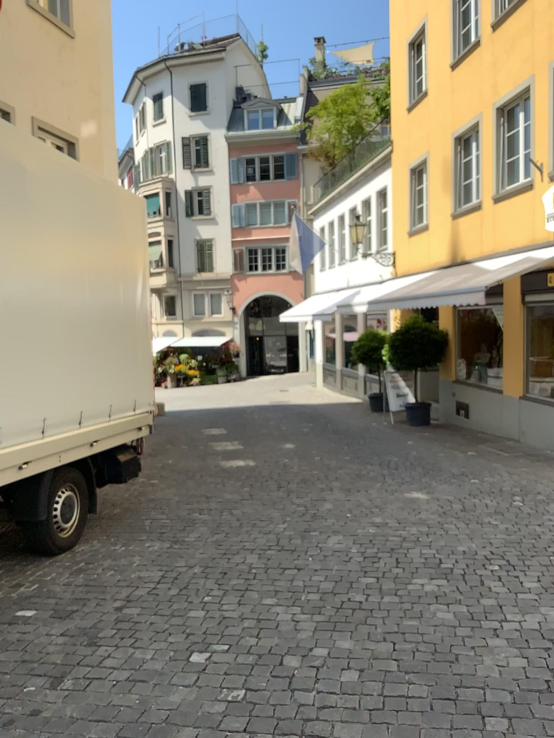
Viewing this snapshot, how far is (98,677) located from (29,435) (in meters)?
1.95

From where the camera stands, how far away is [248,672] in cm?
288

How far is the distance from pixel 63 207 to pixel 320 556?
3.32 meters

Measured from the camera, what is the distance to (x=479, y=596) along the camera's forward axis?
144 inches

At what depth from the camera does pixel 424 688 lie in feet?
8.74

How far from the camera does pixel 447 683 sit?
270 centimetres

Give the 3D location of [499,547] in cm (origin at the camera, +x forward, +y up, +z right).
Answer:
(458, -133, 163)

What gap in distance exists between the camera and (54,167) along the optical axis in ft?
15.6

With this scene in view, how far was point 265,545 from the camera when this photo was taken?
4836 millimetres

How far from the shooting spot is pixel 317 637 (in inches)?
126

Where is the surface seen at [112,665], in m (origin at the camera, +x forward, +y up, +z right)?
(3.02, -1.45, -0.80)

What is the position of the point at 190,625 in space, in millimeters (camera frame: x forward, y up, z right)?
(3422, -1427, -483)

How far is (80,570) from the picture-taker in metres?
4.44

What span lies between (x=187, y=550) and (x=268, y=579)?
3.15ft

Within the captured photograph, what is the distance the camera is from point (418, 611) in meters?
3.48
